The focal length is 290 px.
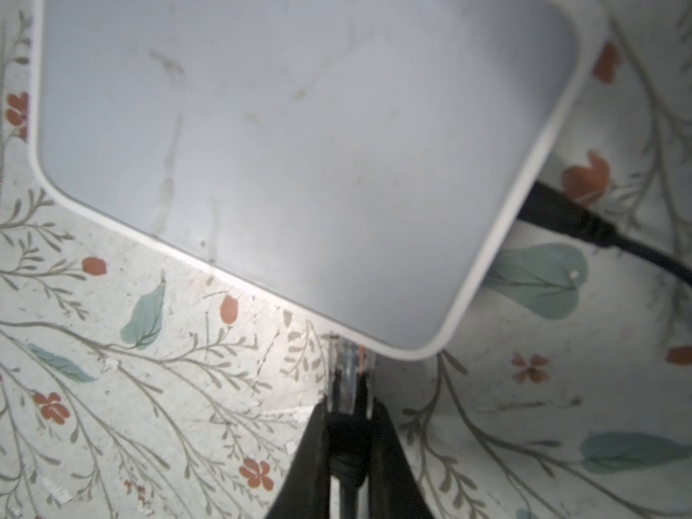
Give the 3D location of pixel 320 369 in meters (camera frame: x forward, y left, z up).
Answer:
(0.096, 0.008, -0.033)

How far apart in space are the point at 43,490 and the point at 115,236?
12.9 cm

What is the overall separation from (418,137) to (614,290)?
0.219ft

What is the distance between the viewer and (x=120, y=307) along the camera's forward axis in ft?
0.337

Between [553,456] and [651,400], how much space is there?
0.031 meters

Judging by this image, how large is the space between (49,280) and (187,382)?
2.32 inches

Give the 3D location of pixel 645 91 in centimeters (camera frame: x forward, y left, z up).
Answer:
(6.3, -6.7, 3.5)

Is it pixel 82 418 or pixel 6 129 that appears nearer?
pixel 6 129

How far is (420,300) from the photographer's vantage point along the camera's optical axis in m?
0.061

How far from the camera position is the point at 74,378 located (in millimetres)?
115

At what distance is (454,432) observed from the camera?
3.68 inches

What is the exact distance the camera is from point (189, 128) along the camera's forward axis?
62mm

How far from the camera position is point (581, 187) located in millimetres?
70

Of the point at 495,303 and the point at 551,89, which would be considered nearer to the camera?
the point at 551,89

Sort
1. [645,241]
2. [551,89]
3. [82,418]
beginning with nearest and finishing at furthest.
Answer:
[551,89], [645,241], [82,418]

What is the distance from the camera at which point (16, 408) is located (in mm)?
126

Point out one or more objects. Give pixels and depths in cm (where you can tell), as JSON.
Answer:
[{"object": "white switch", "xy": [293, 171], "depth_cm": 6.0}, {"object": "clear plug", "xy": [349, 377]}]

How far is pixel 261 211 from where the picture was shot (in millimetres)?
64
